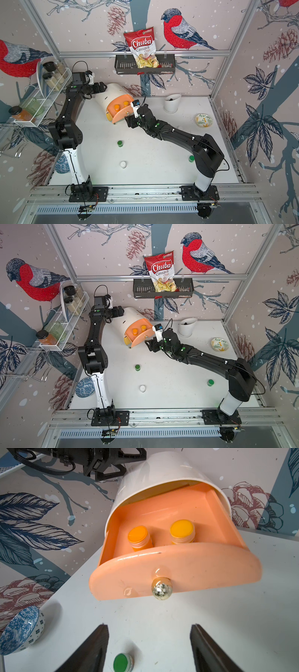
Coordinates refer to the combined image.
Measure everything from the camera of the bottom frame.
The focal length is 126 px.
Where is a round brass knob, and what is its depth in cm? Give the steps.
Location: (162, 590)
Edge pixels: (162, 577), (162, 600)
Span in pixels = 600 - 577 = 23 px
Actual span ≈ 2.2 cm
Distance = focal length × actual span / span in pixels = 126 × 2.2 / 23 = 12.1 cm
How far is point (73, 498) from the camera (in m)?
0.490
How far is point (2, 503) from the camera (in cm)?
36.3
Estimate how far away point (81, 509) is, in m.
0.522
